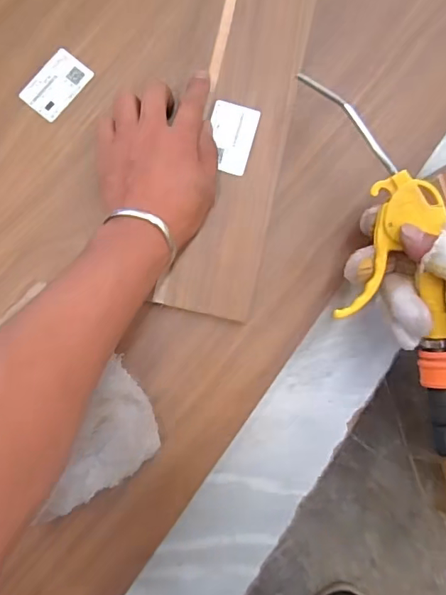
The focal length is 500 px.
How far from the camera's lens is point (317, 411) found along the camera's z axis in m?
0.47

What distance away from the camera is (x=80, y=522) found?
1.414ft

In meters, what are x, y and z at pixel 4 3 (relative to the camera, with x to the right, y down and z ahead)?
(-0.203, -0.272, 0.430)

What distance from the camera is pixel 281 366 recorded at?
446mm

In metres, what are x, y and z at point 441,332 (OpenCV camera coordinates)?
(0.160, 0.024, 0.384)

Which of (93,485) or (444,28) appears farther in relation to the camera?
(444,28)

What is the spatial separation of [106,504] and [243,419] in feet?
0.44

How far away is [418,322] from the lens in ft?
1.25

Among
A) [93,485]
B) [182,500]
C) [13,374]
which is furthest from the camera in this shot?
[182,500]

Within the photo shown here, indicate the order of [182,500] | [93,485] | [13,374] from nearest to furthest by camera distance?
[13,374], [93,485], [182,500]

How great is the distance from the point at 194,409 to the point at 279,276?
0.14 m

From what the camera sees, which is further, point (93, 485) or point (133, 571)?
point (133, 571)

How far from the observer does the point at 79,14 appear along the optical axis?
1.434 feet

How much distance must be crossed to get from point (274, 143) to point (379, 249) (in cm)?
12.9

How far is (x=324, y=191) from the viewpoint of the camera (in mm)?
447

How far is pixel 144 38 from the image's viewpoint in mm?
437

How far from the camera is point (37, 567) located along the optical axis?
42.9 centimetres

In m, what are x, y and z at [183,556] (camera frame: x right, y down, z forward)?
(-0.035, 0.219, 0.455)

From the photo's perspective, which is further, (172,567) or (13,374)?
(172,567)

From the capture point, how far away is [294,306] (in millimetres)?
444

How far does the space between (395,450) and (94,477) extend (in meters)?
0.35

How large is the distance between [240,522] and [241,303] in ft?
0.63

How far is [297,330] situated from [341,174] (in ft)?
0.48
